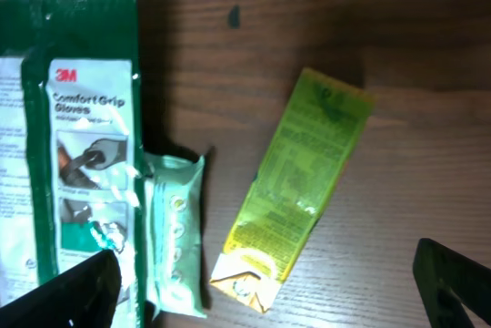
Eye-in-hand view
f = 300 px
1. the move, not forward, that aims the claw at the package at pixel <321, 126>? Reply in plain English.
It needs 31 mm to the right and 26 mm up.
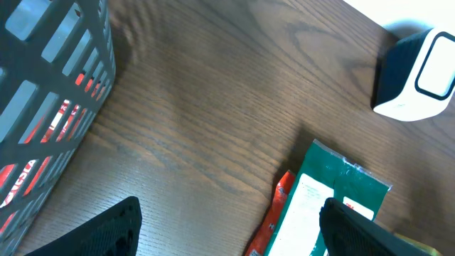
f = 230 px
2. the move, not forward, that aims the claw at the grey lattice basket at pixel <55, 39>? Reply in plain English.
It needs 65 mm to the left and 64 mm up.
